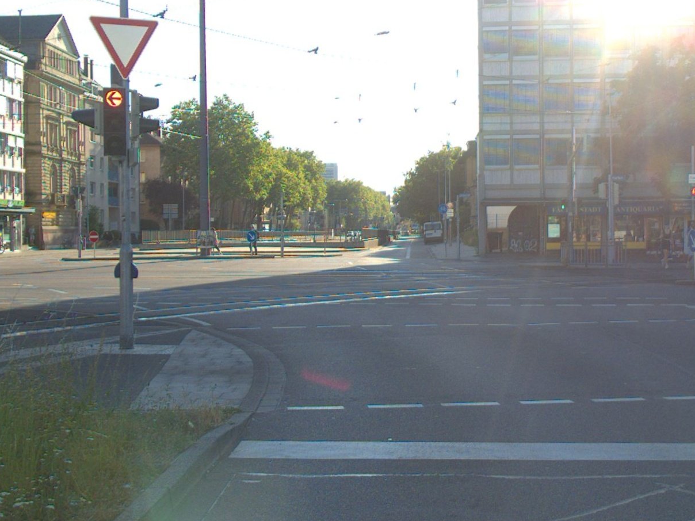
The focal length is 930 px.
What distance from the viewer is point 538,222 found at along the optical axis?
191ft

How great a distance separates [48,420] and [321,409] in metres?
2.88

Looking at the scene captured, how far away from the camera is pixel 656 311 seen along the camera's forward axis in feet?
54.3

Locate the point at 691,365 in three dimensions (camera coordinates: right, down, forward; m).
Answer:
(3.92, 1.15, 10.35)

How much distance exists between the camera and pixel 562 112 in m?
53.9

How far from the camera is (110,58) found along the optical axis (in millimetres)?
11791

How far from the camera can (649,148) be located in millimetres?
48722

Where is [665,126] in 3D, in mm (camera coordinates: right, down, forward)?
(17188, -6893, 48763)

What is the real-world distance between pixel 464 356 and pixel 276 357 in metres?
2.24

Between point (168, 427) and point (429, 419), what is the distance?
7.19ft

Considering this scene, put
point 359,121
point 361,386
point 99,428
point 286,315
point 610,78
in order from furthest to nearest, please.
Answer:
point 610,78, point 359,121, point 286,315, point 361,386, point 99,428

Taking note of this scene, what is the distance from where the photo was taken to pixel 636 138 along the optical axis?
50819 millimetres

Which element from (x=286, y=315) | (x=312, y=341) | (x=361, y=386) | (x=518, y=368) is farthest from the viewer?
(x=286, y=315)

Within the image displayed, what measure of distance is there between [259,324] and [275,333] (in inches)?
43.7

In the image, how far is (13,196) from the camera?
81.9m

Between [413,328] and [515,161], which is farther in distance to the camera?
[515,161]

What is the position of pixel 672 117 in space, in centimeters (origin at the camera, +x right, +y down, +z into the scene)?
(1730, -726, 4801)

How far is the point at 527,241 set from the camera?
57592 mm

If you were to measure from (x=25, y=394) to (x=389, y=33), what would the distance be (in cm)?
1445

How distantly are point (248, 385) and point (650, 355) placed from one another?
5.09 meters

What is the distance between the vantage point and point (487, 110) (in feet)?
179

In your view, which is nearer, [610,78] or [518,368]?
[518,368]

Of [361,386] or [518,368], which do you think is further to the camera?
[518,368]
